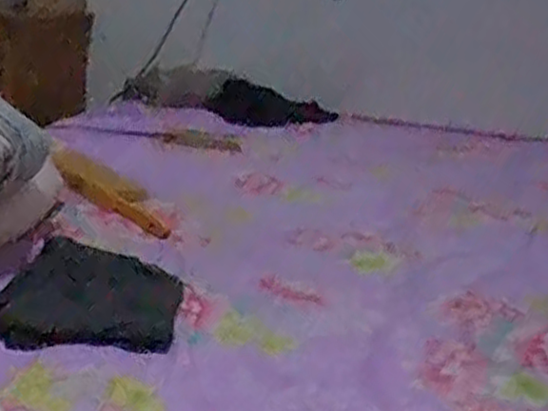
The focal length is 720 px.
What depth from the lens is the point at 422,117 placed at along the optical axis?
1.714m

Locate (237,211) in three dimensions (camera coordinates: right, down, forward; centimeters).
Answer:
(-6.1, 1.0, 120.6)

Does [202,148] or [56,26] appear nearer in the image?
[202,148]

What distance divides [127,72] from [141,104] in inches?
7.65

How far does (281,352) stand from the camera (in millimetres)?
769

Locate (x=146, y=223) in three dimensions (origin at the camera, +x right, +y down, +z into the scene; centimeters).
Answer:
(-18.5, 2.6, 106.0)

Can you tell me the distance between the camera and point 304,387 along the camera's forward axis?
2.313ft

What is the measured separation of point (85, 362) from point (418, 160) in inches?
51.65

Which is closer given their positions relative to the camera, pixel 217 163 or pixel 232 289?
pixel 232 289

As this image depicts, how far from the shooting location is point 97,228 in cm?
102.0

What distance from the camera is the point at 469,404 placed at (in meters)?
0.699

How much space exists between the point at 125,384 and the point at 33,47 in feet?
5.189

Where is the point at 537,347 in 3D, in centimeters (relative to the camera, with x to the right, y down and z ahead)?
(30.2, 16.3, 81.6)

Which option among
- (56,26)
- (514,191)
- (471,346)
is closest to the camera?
(471,346)

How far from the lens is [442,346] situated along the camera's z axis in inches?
31.98

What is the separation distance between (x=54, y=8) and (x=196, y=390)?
152.6 centimetres

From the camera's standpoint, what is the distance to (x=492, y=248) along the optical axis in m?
1.071

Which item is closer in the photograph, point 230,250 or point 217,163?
point 230,250

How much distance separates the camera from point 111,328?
2.419ft

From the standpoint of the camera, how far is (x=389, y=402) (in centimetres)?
69.6

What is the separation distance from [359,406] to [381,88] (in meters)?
1.127

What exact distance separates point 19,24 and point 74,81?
20.6 cm

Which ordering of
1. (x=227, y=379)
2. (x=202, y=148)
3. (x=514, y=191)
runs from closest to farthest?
(x=227, y=379) < (x=202, y=148) < (x=514, y=191)
